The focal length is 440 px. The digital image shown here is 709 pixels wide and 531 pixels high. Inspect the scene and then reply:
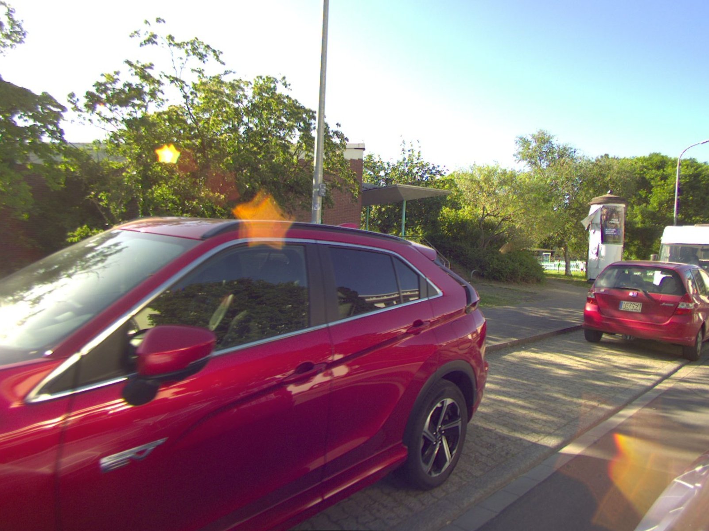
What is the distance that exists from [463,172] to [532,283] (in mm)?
5325

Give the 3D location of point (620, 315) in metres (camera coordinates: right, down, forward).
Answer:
(4.43, 0.80, 7.59)

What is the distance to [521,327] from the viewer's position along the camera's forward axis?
27.2 ft

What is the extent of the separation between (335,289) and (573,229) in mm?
26847

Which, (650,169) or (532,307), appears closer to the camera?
(532,307)

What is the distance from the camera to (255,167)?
499 inches

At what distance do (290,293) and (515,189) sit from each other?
1632 cm

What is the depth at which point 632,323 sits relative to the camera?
7.45 metres

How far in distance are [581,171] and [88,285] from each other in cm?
2891

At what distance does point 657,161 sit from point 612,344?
31.2 m

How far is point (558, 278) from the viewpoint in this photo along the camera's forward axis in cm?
2232

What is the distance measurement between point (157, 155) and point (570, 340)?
9.78 m

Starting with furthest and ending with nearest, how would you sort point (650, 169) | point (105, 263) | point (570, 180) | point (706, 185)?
1. point (650, 169)
2. point (706, 185)
3. point (570, 180)
4. point (105, 263)

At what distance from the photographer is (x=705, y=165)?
29422 millimetres

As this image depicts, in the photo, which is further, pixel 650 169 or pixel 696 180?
pixel 650 169

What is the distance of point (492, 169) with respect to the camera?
1841 cm

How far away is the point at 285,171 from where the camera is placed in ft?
45.2

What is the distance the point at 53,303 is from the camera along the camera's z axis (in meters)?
1.58

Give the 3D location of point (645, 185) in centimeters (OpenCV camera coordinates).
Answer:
(2013, -540, 3149)

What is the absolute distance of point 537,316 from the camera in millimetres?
9660

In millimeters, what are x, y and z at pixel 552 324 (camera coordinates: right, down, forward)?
(3835, 1105, 8782)

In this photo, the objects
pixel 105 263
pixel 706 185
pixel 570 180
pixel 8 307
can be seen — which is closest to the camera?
pixel 8 307

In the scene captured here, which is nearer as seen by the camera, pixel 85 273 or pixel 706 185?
pixel 85 273
